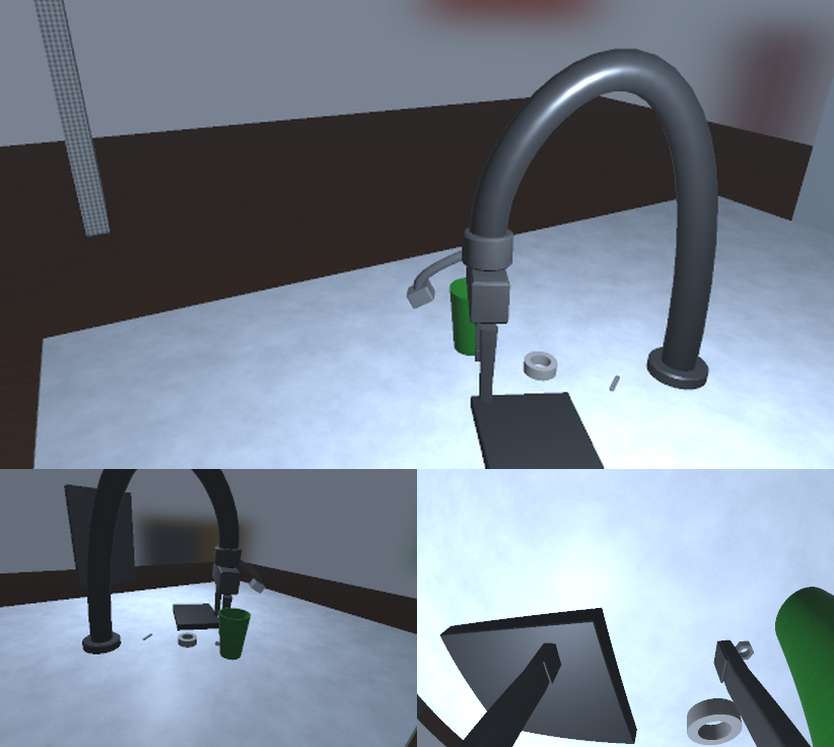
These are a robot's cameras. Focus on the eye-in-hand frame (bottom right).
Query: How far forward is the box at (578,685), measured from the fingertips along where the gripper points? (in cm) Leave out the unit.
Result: 1.5
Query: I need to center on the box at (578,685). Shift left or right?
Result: left
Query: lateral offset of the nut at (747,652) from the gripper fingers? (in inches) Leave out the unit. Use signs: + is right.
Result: 3.3
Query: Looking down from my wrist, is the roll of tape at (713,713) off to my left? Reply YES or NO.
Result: NO
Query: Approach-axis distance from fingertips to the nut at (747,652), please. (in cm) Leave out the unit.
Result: 1.9
